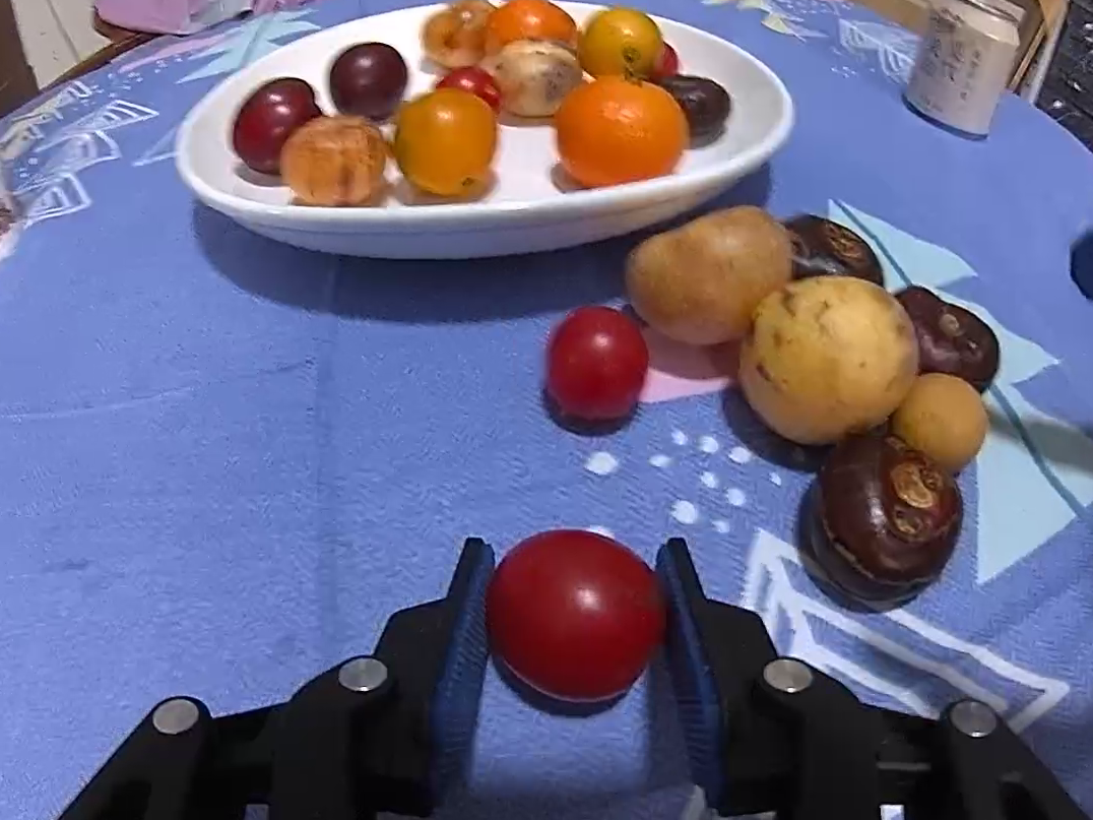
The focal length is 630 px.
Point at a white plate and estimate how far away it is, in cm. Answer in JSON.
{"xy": [528, 213], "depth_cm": 15.3}
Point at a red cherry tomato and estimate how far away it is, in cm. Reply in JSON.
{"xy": [573, 608], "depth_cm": 9.8}
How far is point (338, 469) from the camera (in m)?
0.147
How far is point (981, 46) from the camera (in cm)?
27.0
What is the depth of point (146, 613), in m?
0.116
